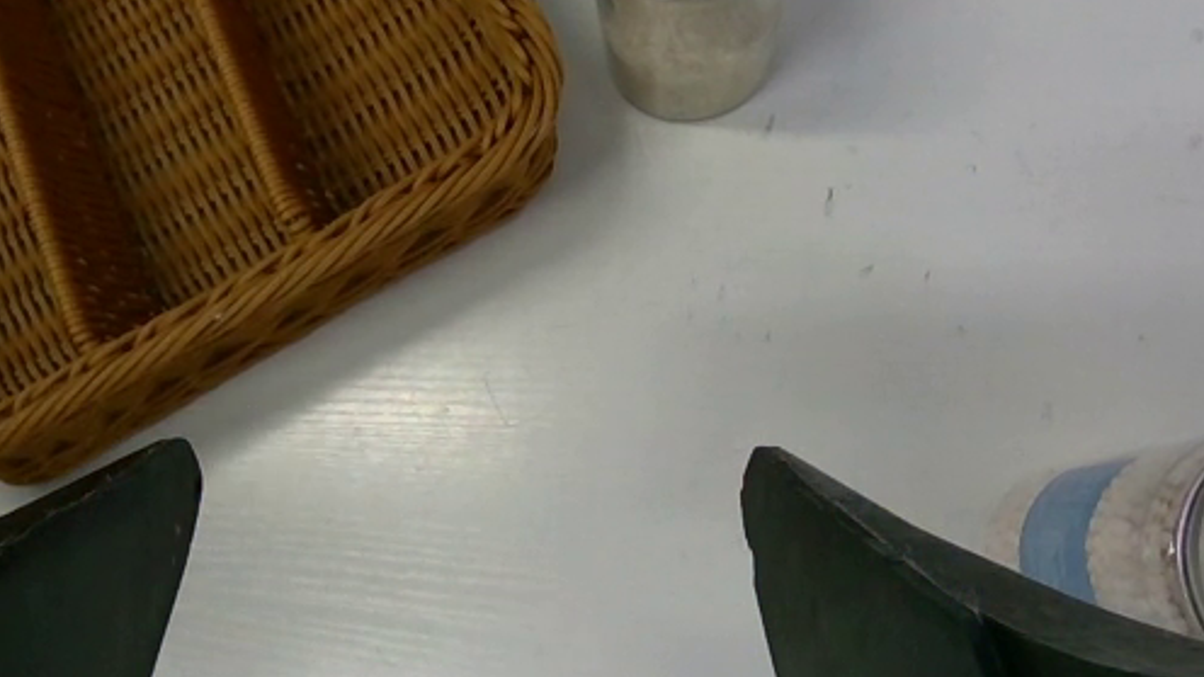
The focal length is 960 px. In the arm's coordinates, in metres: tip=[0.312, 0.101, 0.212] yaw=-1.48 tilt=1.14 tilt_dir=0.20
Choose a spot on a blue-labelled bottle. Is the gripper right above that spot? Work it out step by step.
Blue-labelled bottle: at (1137, 535)
Where the gripper would land: (623, 534)
Offset right in the image ≈ 0.123 m
Offset up in the image ≈ -0.007 m
Image right, in the arm's axes = (cos(yaw), sin(yaw)) = (cos(-1.48), sin(-1.48)) = (0.091, -0.996)
Image up, in the arm's axes = (-sin(yaw), cos(yaw)) = (0.996, 0.091)
Move = offset right · image right + offset up · image up = 0.123 · (0.091, -0.996) + (-0.007) · (0.996, 0.091) = (0.004, -0.123) m
New position = tip + move = (0.312, 0.101) + (0.004, -0.123) = (0.316, -0.022) m
Distance to move = √(0.004² + (-0.123)²) = 0.123 m
Lined up (within 0.02 m)? 0.123 ≥ 0.02, so no
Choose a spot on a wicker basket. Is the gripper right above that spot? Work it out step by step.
Wicker basket: at (120, 110)
Where the gripper would land: (623, 534)
Offset right in the image ≈ -0.207 m
Offset up in the image ≈ 0.181 m
Image right, in the arm's axes = (cos(yaw), sin(yaw)) = (cos(-1.48), sin(-1.48)) = (0.091, -0.996)
Image up, in the arm's axes = (-sin(yaw), cos(yaw)) = (0.996, 0.091)
Move = offset right · image right + offset up · image up = -0.207 · (0.091, -0.996) + 0.181 · (0.996, 0.091) = (0.161, 0.223) m
New position = tip + move = (0.312, 0.101) + (0.161, 0.223) = (0.473, 0.324) m
Distance to move = √(0.161² + 0.223²) = 0.275 m
Lined up (within 0.02 m)? 0.275 ≥ 0.02, so no
